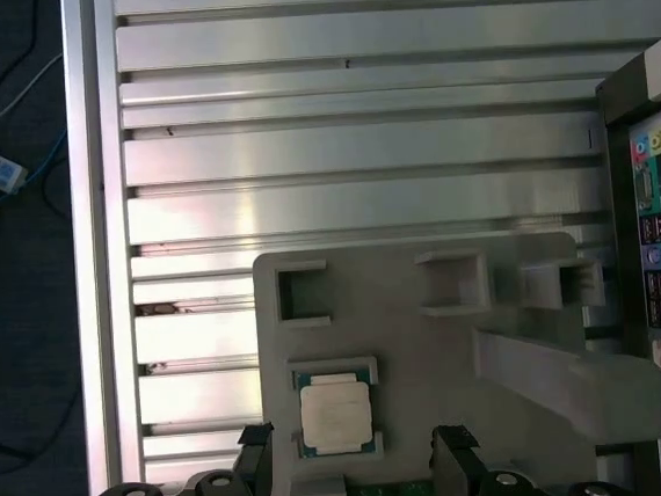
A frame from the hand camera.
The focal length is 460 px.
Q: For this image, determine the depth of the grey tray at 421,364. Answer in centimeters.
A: 30.0 cm
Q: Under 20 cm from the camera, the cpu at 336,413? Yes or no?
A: no
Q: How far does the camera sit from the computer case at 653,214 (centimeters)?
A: 28.6 cm
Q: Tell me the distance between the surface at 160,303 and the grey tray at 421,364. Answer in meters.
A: 0.179 m
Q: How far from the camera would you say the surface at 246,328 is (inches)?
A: 11.9 in
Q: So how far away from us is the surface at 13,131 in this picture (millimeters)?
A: 1123 mm
